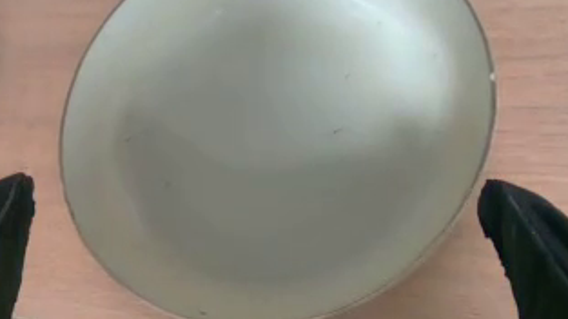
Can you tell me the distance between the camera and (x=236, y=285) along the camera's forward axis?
208mm

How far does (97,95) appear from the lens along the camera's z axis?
0.24 meters

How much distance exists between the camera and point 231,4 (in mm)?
249

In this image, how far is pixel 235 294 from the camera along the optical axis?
0.676ft

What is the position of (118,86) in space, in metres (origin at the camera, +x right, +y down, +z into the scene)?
(-0.070, -0.031, 0.247)

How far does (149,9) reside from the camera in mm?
248

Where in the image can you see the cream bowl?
(273, 120)

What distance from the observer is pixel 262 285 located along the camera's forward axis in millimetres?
205

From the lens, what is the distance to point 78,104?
0.777 ft

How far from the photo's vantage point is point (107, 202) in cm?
22.8
